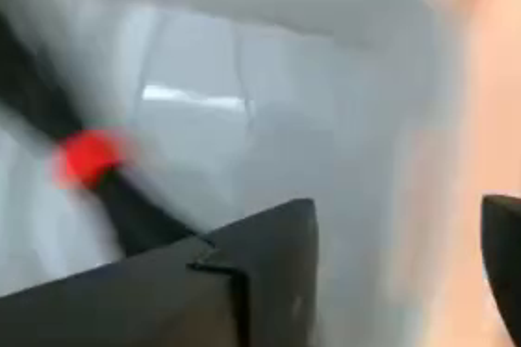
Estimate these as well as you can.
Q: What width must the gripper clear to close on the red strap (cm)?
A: About 2 cm across.
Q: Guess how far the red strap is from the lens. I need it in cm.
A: Roughly 21 cm from the viewpoint.
